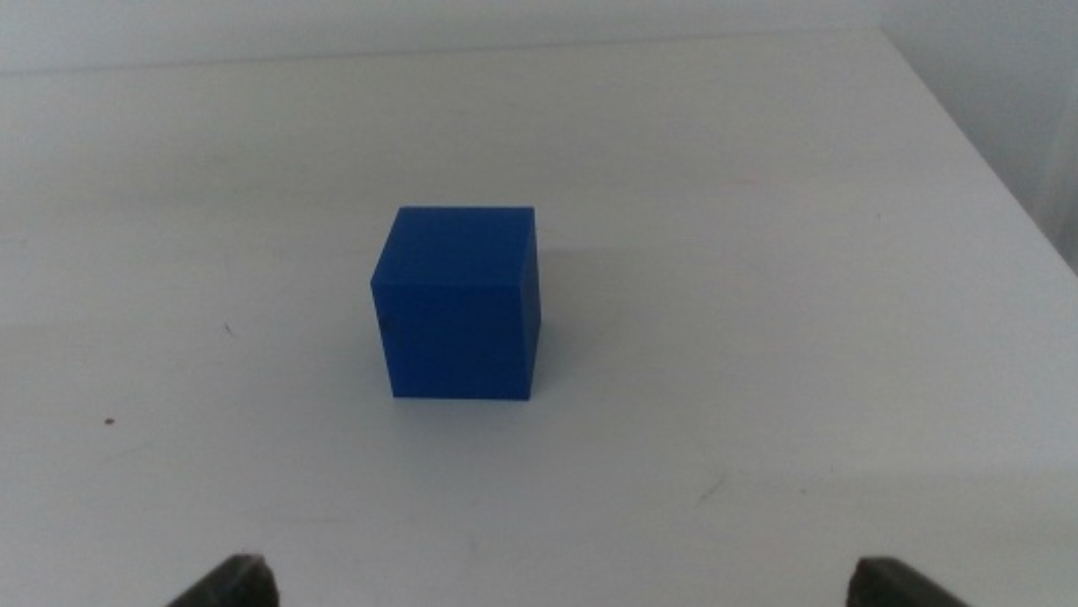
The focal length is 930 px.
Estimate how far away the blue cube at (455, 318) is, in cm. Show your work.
Physical span ~ 7.0 cm
Opposite edges: (455, 206), (455, 398)
Span in the image = 398 - 206 = 192 px
Depth = focal length * physical span / span in the image = 930 * 7.0 / 192 = 33.9 cm
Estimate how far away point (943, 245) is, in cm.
39.3
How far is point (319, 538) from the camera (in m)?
0.290
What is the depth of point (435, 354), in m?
0.326
